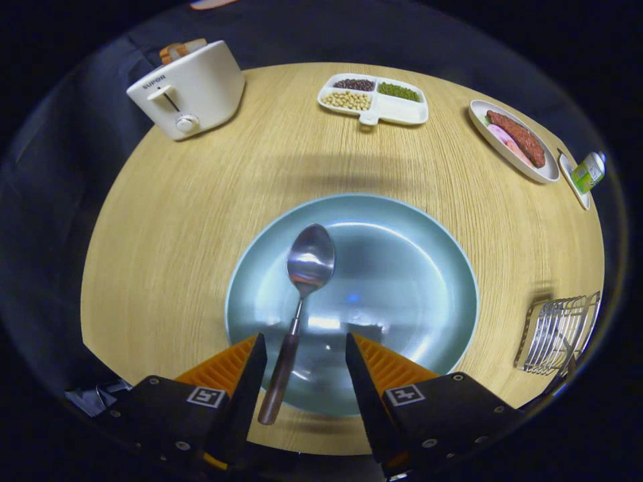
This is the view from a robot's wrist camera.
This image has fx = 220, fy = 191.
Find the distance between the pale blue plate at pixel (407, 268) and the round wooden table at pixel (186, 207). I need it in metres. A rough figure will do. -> 0.27
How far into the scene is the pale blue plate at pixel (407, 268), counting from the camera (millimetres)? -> 186
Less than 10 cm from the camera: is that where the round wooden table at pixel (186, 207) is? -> no
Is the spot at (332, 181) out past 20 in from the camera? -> no
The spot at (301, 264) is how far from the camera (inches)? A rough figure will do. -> 7
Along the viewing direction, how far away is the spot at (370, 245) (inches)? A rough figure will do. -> 8
